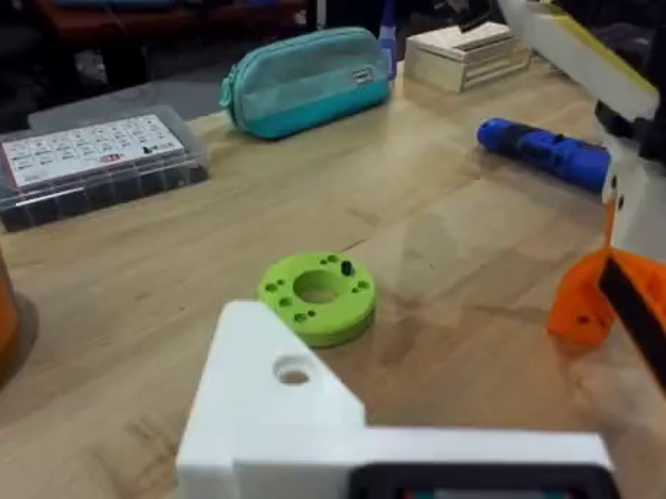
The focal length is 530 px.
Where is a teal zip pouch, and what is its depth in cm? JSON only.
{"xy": [309, 79], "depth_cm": 64.2}
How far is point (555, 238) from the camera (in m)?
0.49
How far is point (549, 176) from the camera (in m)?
0.59
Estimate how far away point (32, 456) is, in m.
0.30
